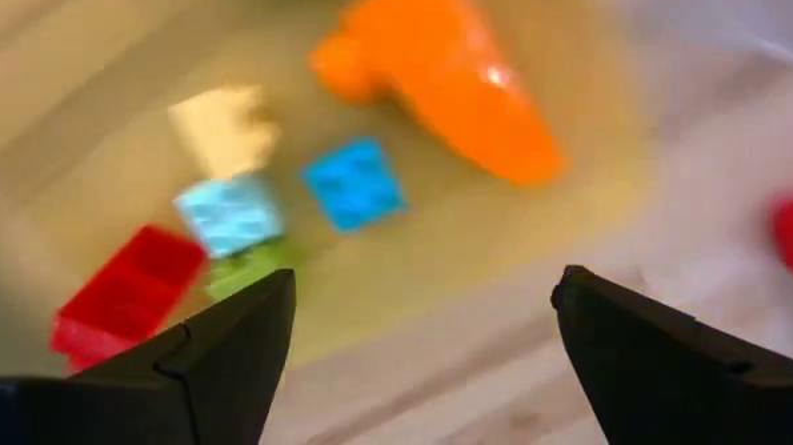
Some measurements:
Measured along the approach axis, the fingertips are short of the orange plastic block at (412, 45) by 6.7 centimetres.
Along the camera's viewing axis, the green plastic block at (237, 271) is 19.0 centimetres out.
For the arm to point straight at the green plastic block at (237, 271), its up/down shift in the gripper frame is 3.5 centimetres down.
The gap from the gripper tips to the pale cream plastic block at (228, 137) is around 9.8 centimetres.
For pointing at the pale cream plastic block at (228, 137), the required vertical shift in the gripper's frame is up.
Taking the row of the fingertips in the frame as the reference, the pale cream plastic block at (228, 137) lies above it.
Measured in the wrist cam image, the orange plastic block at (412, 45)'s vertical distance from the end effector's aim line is 5.8 centimetres up.
